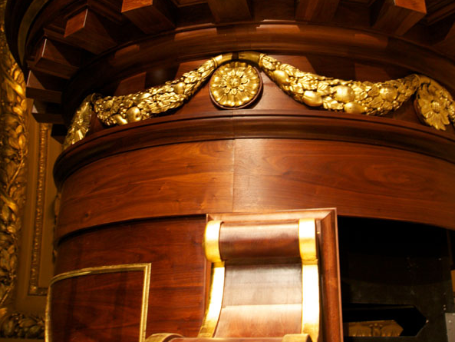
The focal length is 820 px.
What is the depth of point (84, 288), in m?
2.185
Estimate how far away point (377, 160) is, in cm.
218.0
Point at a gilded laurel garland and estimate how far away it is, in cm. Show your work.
Location: (289, 84)
Edge pixels: (87, 97), (452, 97)
Span in the image = 452 - 87 = 365 px
True span ≈ 100.3 cm
Depth = focal length * true span / span in the image = 820 * 100.3 / 365 = 225.3 cm
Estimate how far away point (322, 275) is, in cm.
186.0
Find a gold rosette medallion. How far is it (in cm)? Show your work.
Location: (235, 85)
Edge pixels: (211, 96), (259, 74)
Span in the image = sqrt((259 - 211)^2 + (96 - 74)^2) = 53 px
True span ≈ 14.2 cm
Depth = focal length * true span / span in the image = 820 * 14.2 / 53 = 219.7 cm
